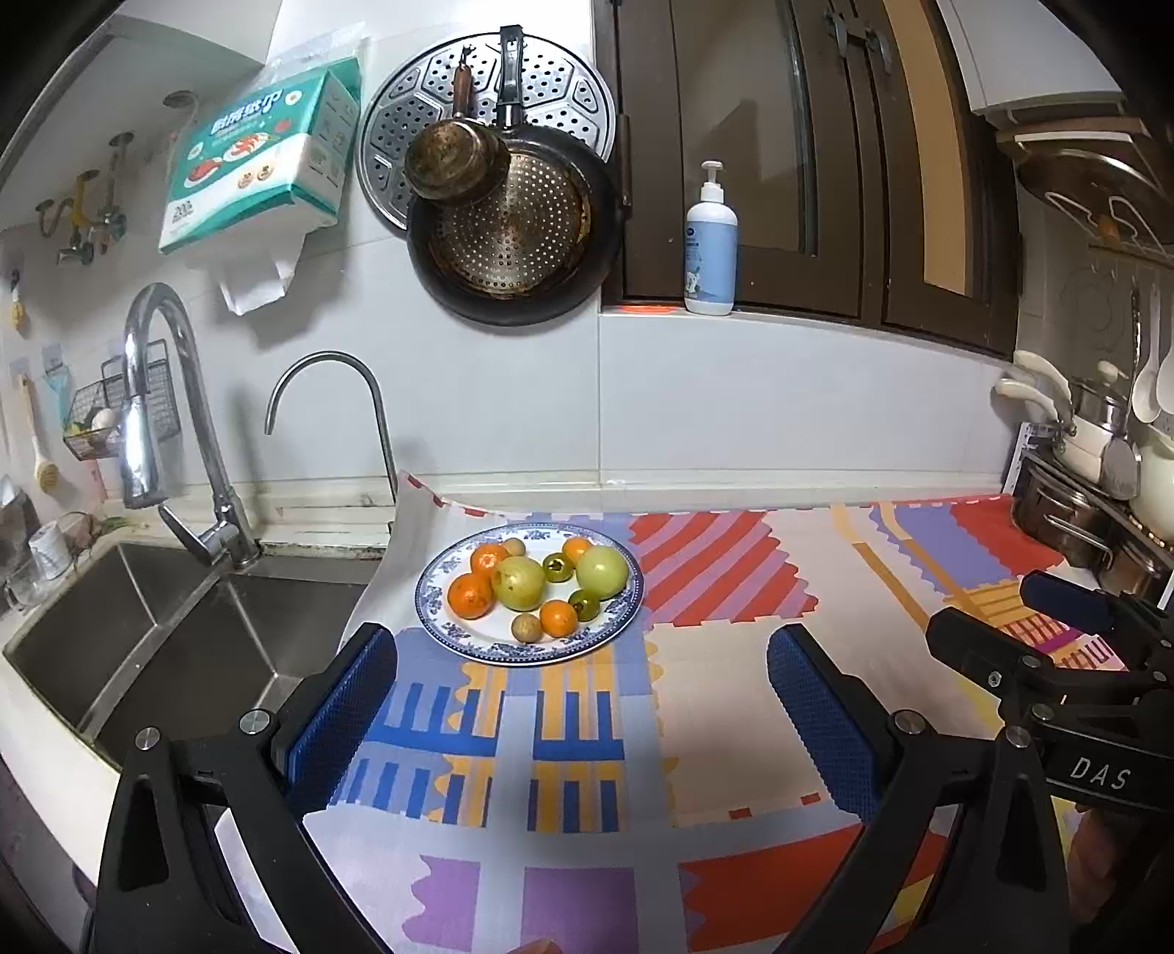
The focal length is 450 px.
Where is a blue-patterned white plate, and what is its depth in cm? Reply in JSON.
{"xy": [486, 641], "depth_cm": 36.0}
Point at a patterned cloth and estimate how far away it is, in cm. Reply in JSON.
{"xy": [617, 800], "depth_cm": 23.5}
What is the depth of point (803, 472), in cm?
54.0
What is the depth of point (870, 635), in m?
0.346
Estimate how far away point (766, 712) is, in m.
0.288
